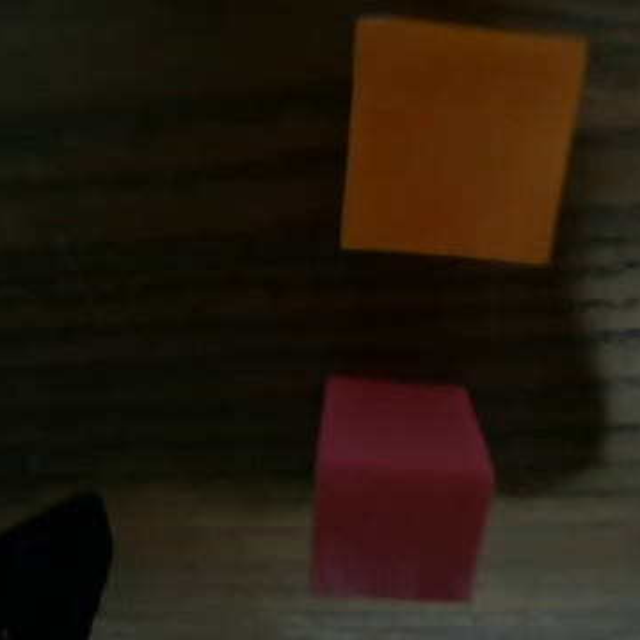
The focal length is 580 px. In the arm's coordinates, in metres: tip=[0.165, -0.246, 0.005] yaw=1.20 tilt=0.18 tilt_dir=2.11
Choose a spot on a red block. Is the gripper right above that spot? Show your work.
Red block: pixel (404, 470)
Spot straight below the gripper: (379, 534)
Offset right in the image ≈ 0.003 m
Offset up in the image ≈ 0.020 m
Image right, in the arm's axes = (cos(yaw), sin(yaw)) = (cos(1.20), sin(1.20)) = (0.362, 0.932)
Image up, in the arm's axes = (-sin(yaw), cos(yaw)) = (-0.932, 0.362)
Move = offset right × image right + offset up × image up = 0.003 × (0.362, 0.932) + 0.020 × (-0.932, 0.362) = (-0.018, 0.010) m
Goal = tip + move = (0.165, -0.246) + (-0.018, 0.010) = (0.147, -0.236) m
Length of the move = √((-0.018)² + 0.010²) = 0.021 m
Lined up (within 0.02 m)? 0.021 ≥ 0.02, so no
